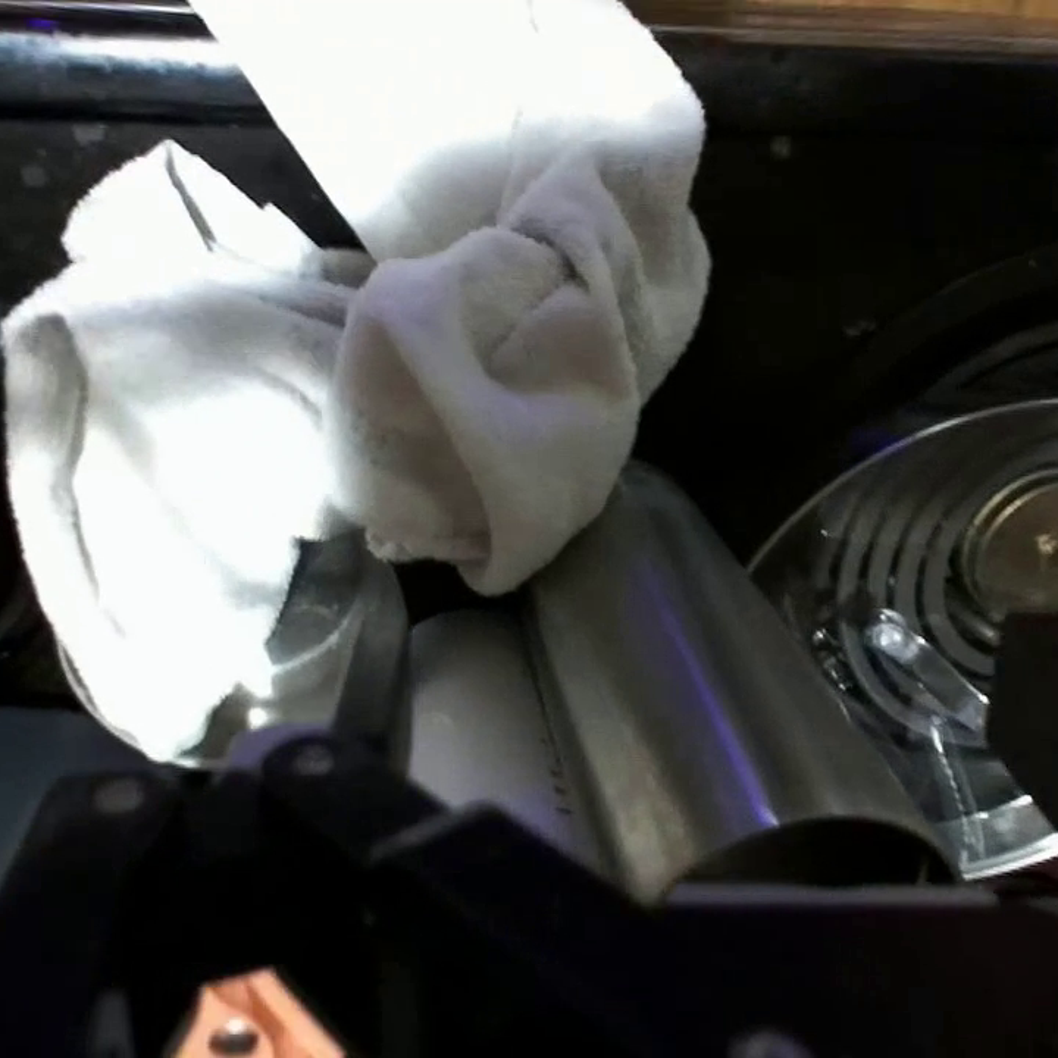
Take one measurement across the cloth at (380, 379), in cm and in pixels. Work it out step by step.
True size ≈ 19.0 cm
Edges: (6, 379), (661, 379)
Size in the image = 661 − 6 = 655 px
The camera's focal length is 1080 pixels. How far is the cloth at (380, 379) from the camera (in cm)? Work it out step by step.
Distance from the camera = focal length × true size / size in the image = 1080 × 19.0 / 655 = 31.3 cm
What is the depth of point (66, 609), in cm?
31.0
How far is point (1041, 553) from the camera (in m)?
0.420
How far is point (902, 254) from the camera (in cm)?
37.4
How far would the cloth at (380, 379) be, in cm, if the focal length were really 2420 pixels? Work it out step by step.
Distance from the camera = focal length × true size / size in the image = 2420 × 19.0 / 655 = 70.2 cm
